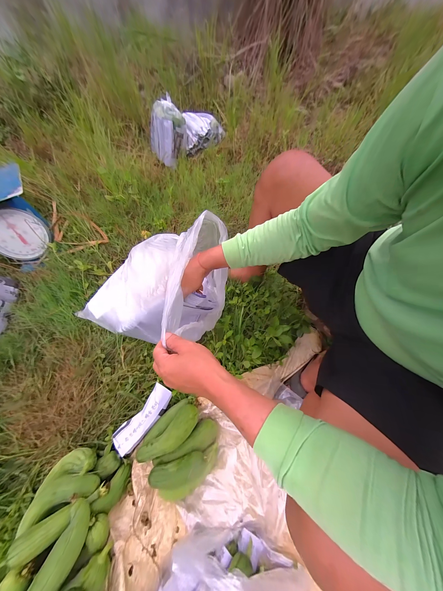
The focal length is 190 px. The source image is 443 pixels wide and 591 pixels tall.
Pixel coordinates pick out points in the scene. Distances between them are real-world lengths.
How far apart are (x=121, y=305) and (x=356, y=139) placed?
144.8 cm

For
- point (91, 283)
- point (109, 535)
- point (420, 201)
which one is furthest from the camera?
point (91, 283)

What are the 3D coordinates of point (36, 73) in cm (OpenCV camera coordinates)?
(-117.8, -141.5, 120.5)

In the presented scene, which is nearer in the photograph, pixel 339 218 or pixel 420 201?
pixel 420 201

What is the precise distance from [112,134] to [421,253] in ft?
5.412

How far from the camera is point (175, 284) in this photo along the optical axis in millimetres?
360

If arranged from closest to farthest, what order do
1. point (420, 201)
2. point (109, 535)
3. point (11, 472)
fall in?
point (420, 201)
point (109, 535)
point (11, 472)

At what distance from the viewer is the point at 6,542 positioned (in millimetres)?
425

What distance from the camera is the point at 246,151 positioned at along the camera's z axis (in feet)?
3.969

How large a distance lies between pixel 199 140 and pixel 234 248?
1.206 meters

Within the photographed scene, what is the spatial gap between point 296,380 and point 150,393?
1.514 ft

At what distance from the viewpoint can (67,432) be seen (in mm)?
572

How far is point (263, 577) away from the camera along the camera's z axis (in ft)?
1.020

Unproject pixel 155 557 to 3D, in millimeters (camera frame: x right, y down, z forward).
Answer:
(-148, 591, 427)

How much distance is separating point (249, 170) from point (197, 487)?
1.422m

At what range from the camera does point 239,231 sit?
93.1 centimetres

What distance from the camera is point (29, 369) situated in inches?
25.08

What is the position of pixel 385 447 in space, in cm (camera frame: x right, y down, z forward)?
(21.0, 19.4, 24.1)

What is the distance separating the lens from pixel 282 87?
142.8 cm

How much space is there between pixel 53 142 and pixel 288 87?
1752mm

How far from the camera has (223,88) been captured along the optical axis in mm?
1645

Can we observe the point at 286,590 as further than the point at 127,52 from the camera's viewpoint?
No

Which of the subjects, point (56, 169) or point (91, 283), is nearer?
point (91, 283)
